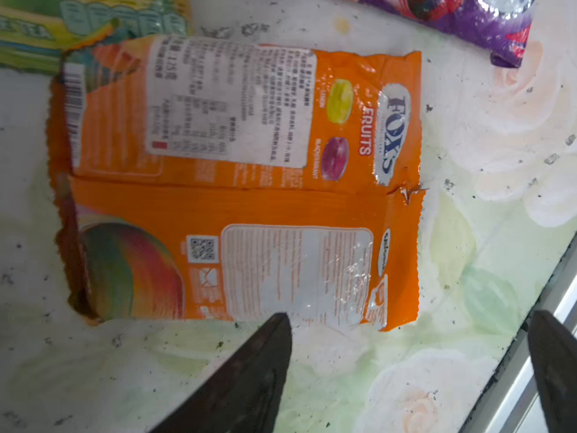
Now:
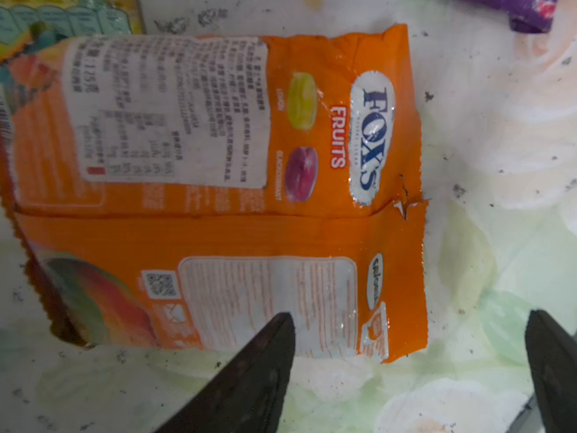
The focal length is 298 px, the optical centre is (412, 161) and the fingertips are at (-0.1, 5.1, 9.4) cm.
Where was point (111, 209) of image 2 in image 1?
[166, 179]
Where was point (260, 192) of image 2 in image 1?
[300, 171]
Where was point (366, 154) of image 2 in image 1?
[388, 145]
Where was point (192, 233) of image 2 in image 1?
[238, 203]
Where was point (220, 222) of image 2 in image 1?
[263, 195]
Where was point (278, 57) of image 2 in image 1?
[324, 66]
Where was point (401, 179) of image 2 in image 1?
[407, 170]
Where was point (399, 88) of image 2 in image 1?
[414, 98]
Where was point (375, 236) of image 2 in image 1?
[388, 213]
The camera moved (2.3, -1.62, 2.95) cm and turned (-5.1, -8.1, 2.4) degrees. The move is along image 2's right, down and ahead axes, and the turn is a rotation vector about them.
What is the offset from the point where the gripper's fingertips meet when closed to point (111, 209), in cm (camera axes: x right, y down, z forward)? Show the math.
In image 1: (166, 179)
Lens distortion: small
Without the rotation = (166, 179) rotated by (5.1, 8.1, -2.4) degrees = (231, 160)
Disparity in x = 231 - 111 = 120 px
Pixels from centre = 231 - 412 = -181 px
Depth = (focal length · move right - pixels from centre · move ahead) / disparity = (298 · 2.3 - (-181) · 2.95) / 120 = (685.4 - (-533.95)) / 120 = 1219.35 / 120 = 10.2 cm
Right of the camera = (x - centre x) · depth / focal length = (111 - 412) · 10.2 / 298 = -10.3 cm
Down from the camera = (y - centre y) · depth / focal length = (209 - 161) · 10.2 / 298 = 1.6 cm
From the fingertips = (right, down, depth) - fingertips = (-10.3, 1.6, 10.2) - (-0.1, 5.1, 9.4) = (-10.2, -3.5, 0.8) cm
Between the fingers? no
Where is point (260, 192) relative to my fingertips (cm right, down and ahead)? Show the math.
In image 1: (300, 171)
Lens distortion: small
Without the rotation = (300, 171) rotated by (5.1, 8.1, -2.4) degrees = (346, 148)
Disparity in x = 346 - 260 = 86 px
Pixels from centre = 346 - 412 = -66 px
Depth = (focal length · move right - pixels from centre · move ahead) / disparity = (298 · 2.3 - (-66) · 2.95) / 86 = (685.4 - (-194.7)) / 86 = 880.1 / 86 = 10.2 cm
Right of the camera = (x - centre x) · depth / focal length = (260 - 412) · 10.2 / 298 = -5.2 cm
Down from the camera = (y - centre y) · depth / focal length = (192 - 161) · 10.2 / 298 = 1.1 cm
From the fingertips = (right, down, depth) - fingertips = (-5.2, 1.1, 10.2) - (-0.1, 5.1, 9.4) = (-5.1, -4.0, 0.8) cm
Between the fingers? no
